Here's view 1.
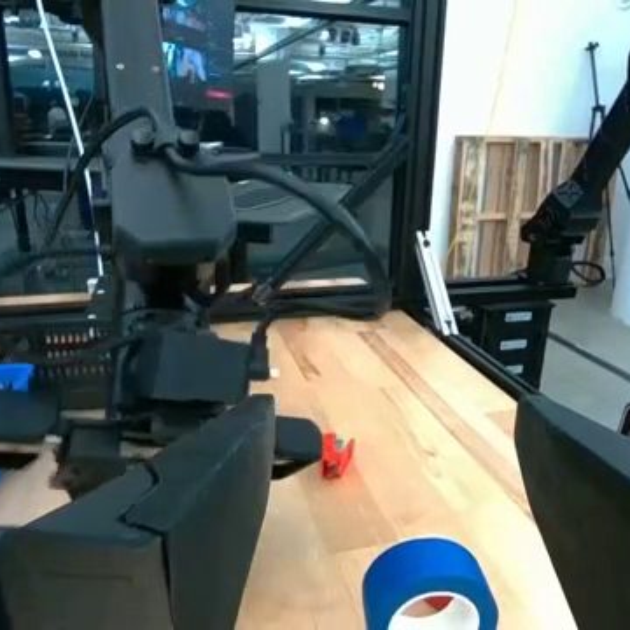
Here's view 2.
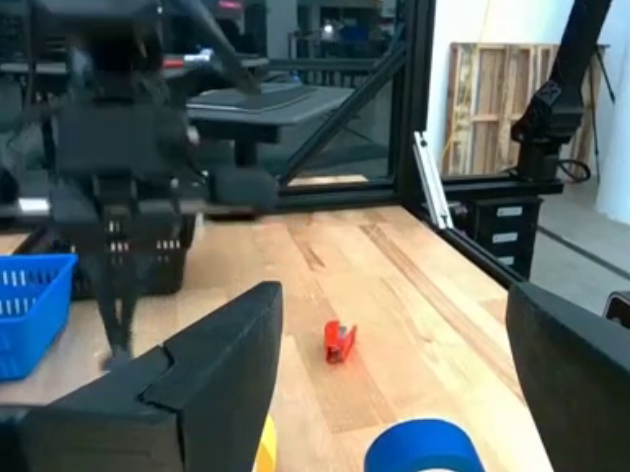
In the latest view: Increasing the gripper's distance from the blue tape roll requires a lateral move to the left.
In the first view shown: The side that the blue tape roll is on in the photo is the right.
